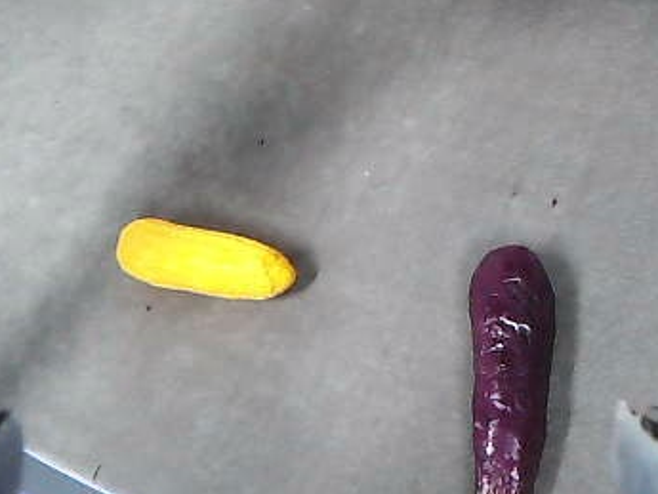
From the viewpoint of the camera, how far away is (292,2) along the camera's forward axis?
648 millimetres

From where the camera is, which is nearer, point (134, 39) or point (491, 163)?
point (491, 163)

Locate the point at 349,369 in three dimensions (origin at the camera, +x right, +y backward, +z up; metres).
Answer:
(0.012, -0.503, -0.072)

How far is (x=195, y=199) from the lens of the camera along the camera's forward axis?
1.999 ft

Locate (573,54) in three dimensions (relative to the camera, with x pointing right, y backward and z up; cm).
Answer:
(14.8, -52.7, 11.7)

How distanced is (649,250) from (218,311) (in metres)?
0.267

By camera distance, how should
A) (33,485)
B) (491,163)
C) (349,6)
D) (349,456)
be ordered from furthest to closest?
(349,6) → (33,485) → (491,163) → (349,456)

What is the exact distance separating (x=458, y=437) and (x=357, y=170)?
0.189m

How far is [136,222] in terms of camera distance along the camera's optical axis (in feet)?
1.867

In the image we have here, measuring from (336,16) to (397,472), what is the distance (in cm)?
33.0

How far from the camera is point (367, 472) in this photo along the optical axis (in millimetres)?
474

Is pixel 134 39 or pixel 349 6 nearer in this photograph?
pixel 349 6

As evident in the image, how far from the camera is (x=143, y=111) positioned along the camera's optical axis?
2.190 feet

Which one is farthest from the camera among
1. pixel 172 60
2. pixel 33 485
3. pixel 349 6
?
pixel 172 60

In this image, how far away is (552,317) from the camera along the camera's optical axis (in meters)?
0.447

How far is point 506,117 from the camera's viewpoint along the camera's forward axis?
1.735 feet

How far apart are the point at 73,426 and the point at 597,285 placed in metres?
0.349

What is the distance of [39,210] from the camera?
671 millimetres

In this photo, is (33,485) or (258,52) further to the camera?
(258,52)

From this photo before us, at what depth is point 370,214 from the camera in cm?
54.2

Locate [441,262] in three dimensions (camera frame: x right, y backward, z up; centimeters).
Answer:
(6.7, -50.7, -0.9)

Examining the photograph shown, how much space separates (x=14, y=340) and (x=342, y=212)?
26.5cm

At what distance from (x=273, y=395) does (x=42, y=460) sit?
0.174m
